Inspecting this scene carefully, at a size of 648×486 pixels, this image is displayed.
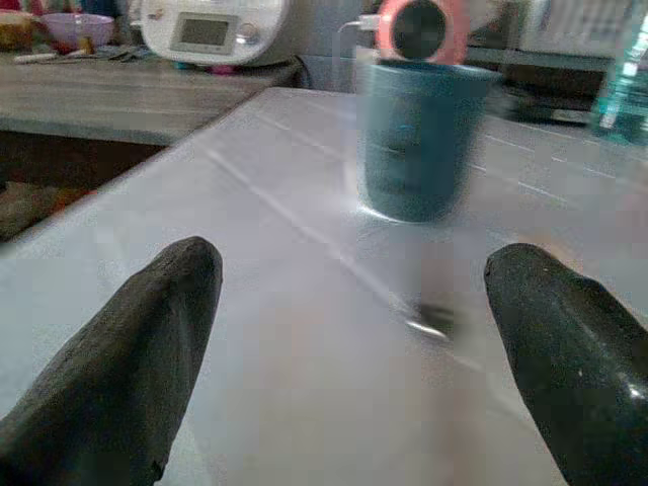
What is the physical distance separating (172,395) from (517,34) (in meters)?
0.779

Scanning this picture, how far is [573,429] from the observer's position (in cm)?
6.8

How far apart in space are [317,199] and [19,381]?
198mm

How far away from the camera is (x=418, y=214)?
266 mm

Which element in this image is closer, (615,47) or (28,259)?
(28,259)

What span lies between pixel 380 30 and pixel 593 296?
0.653 m

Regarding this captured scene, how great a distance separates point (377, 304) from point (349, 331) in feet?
0.082

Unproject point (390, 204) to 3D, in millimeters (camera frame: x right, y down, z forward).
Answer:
(43, -21, 268)

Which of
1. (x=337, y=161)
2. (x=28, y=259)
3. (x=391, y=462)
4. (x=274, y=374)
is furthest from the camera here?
(x=337, y=161)

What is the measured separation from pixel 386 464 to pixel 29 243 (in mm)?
211

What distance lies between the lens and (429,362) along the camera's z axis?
15.8cm

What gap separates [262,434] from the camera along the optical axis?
12.1 centimetres

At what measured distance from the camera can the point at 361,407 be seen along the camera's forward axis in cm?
13.6

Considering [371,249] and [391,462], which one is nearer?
[391,462]

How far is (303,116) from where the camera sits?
1.719 ft

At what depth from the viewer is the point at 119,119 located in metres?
0.457

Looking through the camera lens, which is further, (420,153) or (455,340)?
(420,153)

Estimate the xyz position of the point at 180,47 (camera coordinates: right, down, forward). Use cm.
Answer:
(-27.3, -36.1, 77.5)

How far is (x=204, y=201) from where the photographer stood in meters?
0.279

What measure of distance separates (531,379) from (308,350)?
9.5cm

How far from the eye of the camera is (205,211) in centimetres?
26.6

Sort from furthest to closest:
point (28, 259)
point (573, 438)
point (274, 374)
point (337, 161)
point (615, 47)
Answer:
point (615, 47) > point (337, 161) > point (28, 259) > point (274, 374) > point (573, 438)

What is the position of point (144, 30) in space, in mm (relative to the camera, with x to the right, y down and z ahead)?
(-349, -400, 791)
